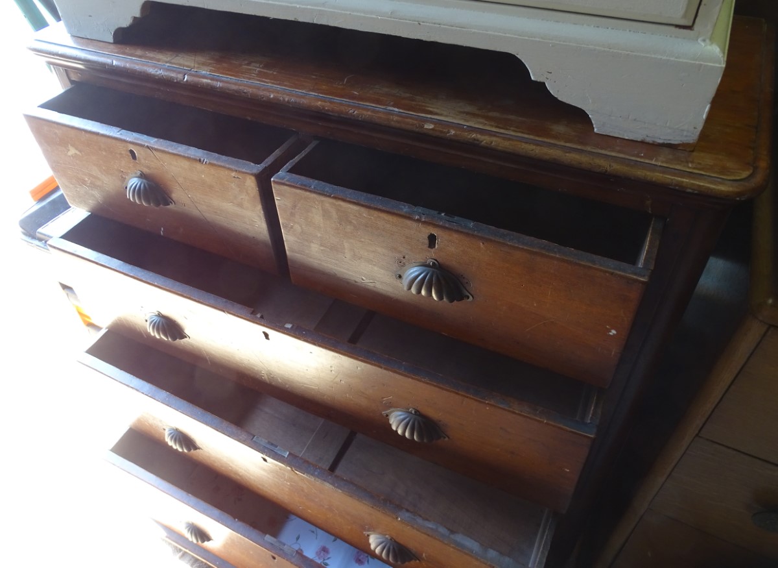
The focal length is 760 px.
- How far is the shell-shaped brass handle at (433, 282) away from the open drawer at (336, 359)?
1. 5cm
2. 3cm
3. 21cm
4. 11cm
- 3
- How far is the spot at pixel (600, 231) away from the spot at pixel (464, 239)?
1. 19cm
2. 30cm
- 2
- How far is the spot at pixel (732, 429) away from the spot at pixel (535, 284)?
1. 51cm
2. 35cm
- 2
